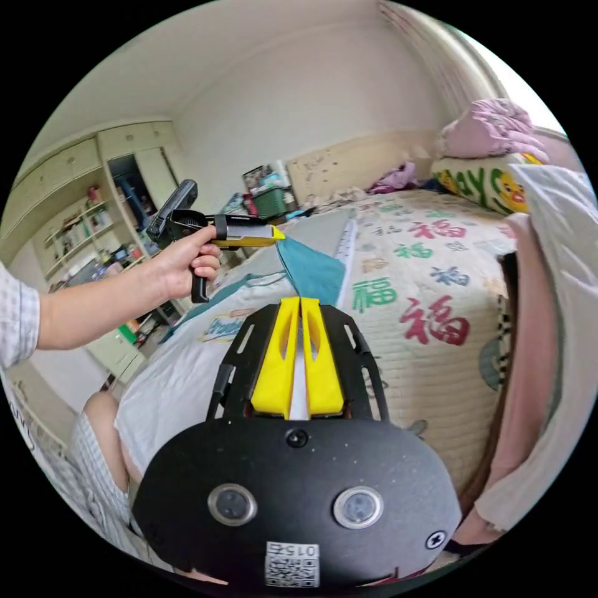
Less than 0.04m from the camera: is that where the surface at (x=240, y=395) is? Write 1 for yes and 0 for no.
0
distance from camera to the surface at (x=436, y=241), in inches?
About 19.1in.
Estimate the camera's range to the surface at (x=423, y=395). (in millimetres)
About 198mm.
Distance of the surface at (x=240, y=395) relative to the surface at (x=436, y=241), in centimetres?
About 70.5cm.
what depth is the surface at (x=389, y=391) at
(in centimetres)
About 22.5cm.
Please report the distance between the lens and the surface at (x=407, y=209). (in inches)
About 35.2in.
